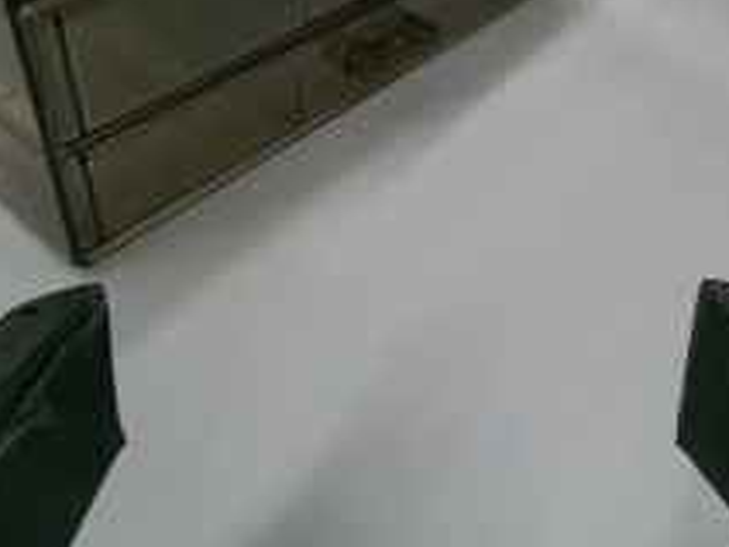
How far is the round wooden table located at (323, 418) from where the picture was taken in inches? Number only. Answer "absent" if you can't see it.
absent

Find the distance between pixel (510, 421) and the camera. (in inches) Number only.
6.8

Find the cabinet. Give the pixel, then the depth in inches. Answer "absent" if you can't see it.
(166, 18), 6.5 inches

